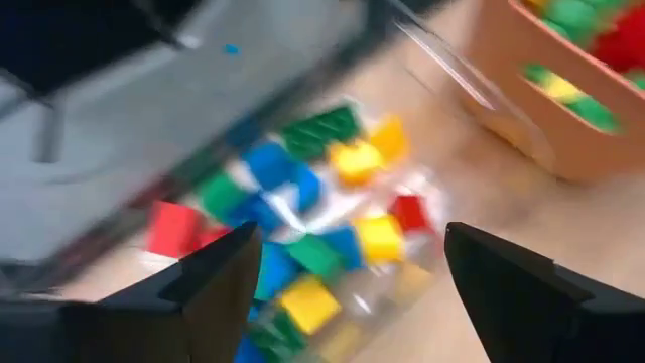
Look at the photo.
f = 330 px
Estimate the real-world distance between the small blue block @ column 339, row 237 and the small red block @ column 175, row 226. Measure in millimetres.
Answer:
Roughly 117 millimetres.
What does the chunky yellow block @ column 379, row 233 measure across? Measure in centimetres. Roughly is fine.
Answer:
About 3 centimetres, judging by the image.
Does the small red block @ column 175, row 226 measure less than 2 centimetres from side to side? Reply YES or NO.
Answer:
NO
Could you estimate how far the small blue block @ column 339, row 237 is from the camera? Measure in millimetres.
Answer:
224 millimetres.
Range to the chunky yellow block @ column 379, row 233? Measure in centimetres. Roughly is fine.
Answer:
23 centimetres or so.
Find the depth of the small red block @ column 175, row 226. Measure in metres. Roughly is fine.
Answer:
Estimated at 0.23 metres.
